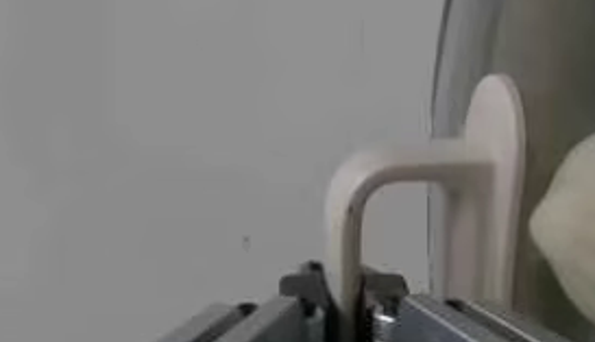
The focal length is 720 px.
1. Compute the depth of the spot at [11, 190] in camera coordinates. A rough figure will do.
Roughly 0.51 m
2. Work out how much farther the spot at [419, 201] lies from the camera than the spot at [554, 236] does. A rough figure will do.
Roughly 0.25 m
3. Estimate how far from the lens the spot at [144, 308] is. A rough figure will do.
Roughly 0.53 m
4. Depth-wise, the spot at [262, 123] or the spot at [537, 249]: which comes first?
The spot at [537, 249]
5. Depth reading at the spot at [256, 179]? A rough figure will do.
Roughly 0.51 m
